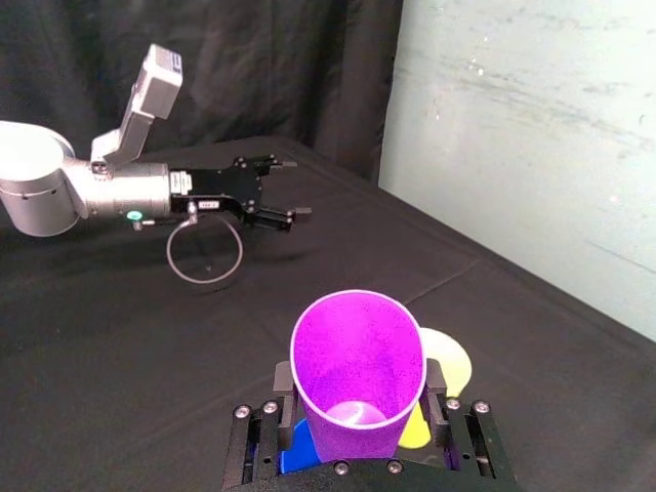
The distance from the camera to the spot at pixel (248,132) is 87.2cm.
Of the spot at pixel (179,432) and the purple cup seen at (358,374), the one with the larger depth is the spot at pixel (179,432).
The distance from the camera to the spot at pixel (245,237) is 56.2cm.
